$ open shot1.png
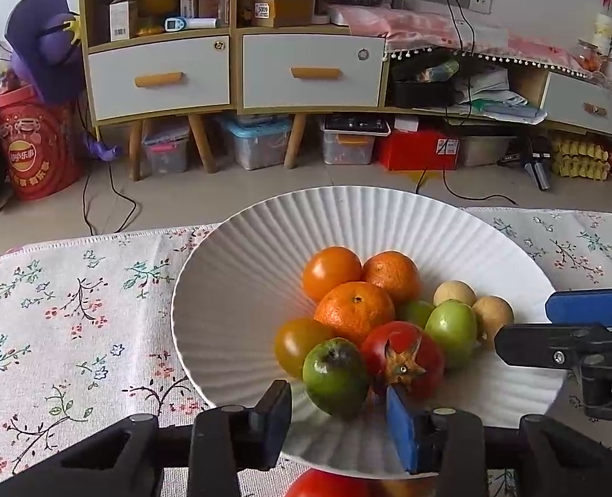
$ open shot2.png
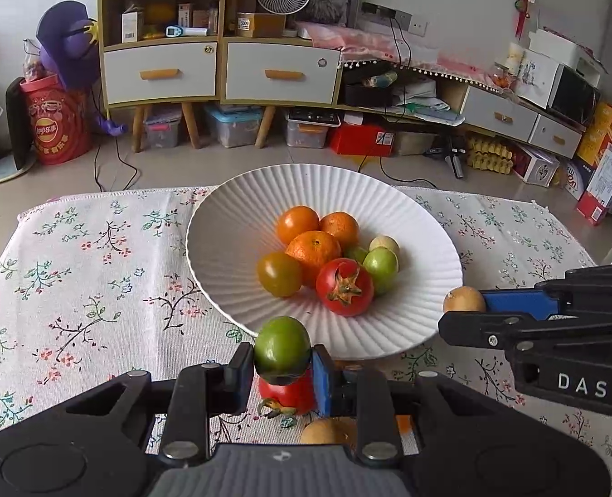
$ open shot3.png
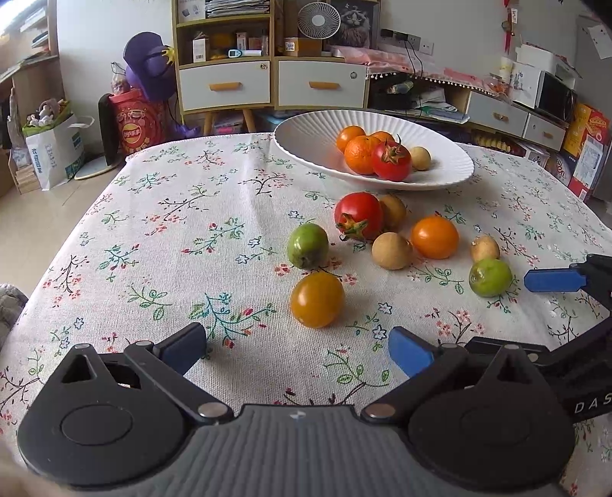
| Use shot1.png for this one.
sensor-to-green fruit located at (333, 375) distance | 16cm |
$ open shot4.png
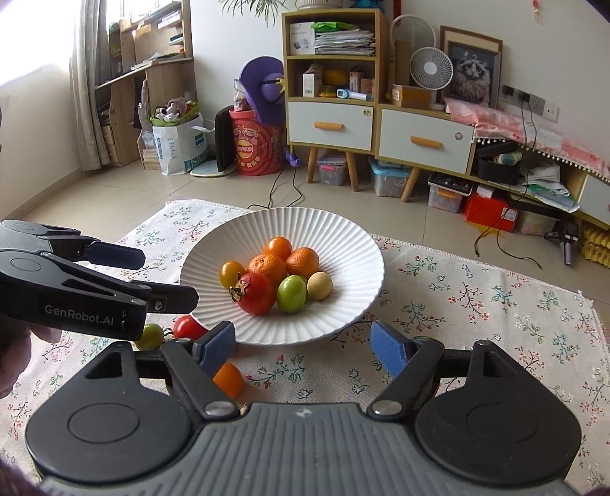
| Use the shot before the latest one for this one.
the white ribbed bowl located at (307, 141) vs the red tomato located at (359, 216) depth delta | 10cm |
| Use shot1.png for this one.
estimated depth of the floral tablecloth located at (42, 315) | 25cm |
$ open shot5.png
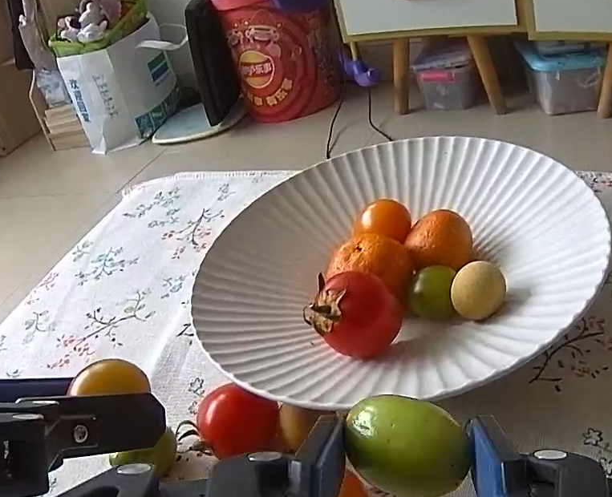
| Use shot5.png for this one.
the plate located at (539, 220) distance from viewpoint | 29cm |
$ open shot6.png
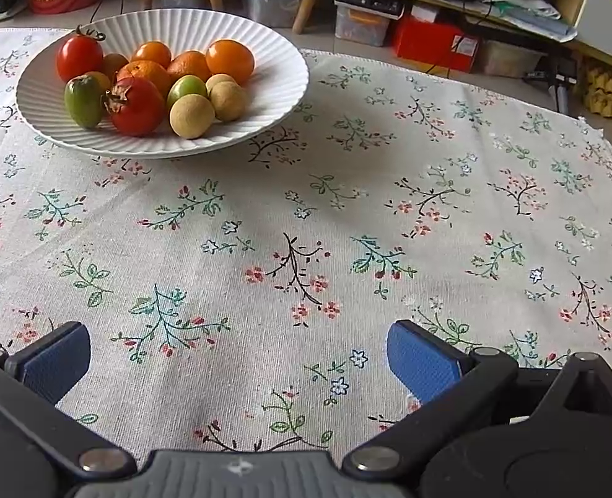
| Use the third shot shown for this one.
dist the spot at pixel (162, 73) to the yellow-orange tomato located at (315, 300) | 124cm |
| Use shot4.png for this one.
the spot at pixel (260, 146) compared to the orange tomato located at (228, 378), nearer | the orange tomato located at (228, 378) |
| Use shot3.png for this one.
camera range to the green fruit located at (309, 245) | 18cm |
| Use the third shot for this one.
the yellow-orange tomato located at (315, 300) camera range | 14cm |
